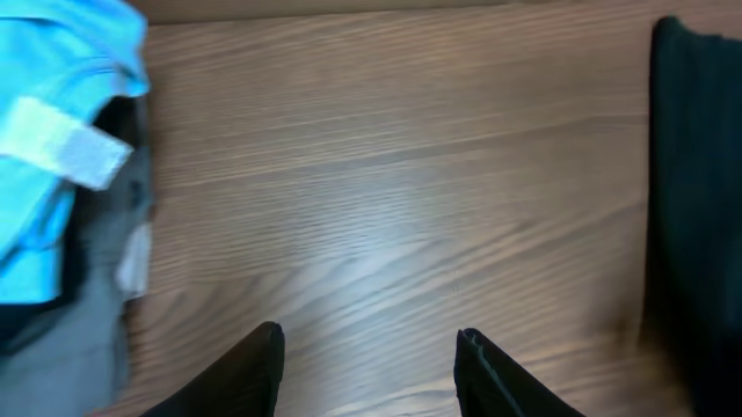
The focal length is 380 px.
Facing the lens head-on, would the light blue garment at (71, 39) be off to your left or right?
right
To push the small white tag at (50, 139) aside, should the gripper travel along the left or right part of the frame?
left
